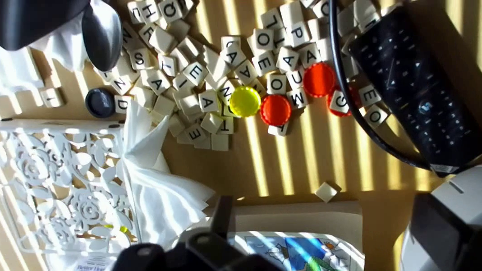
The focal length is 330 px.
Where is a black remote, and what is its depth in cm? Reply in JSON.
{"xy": [402, 69], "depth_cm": 29.6}
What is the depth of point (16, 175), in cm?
36.2
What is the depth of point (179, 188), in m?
0.350
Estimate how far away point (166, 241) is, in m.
0.375
